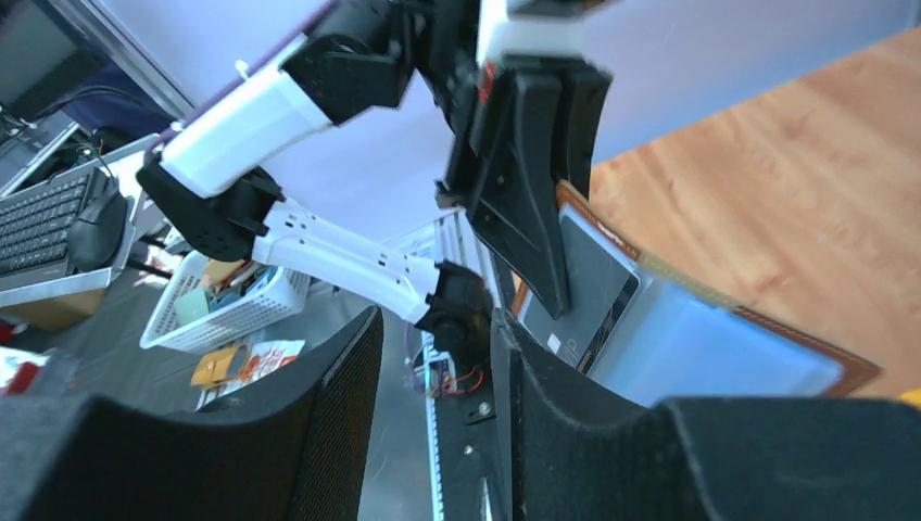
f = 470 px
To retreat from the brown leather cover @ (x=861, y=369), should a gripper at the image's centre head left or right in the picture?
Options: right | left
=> left
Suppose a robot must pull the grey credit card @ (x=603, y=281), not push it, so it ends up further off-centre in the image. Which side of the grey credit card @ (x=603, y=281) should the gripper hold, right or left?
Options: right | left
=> right
